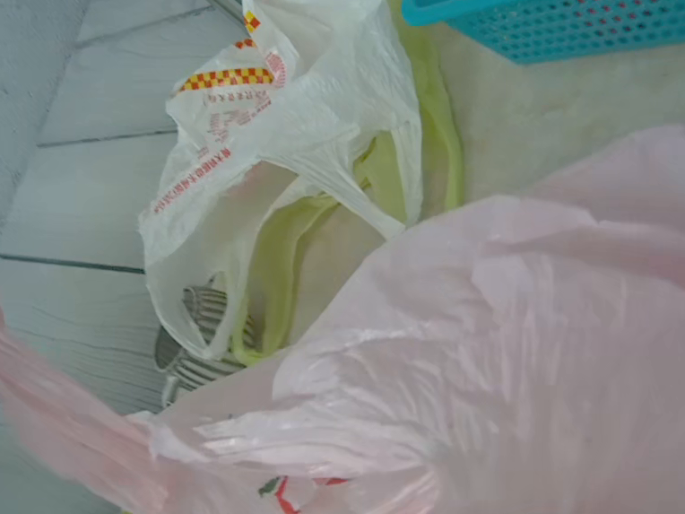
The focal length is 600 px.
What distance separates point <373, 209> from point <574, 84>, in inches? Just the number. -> 6.7
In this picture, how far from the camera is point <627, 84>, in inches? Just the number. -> 15.3
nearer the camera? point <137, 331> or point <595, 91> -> point <595, 91>
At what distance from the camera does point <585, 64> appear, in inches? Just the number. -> 16.7
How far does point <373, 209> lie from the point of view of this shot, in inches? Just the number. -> 18.5
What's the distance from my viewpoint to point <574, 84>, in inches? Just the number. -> 16.7
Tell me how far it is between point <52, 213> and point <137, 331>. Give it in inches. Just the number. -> 8.4
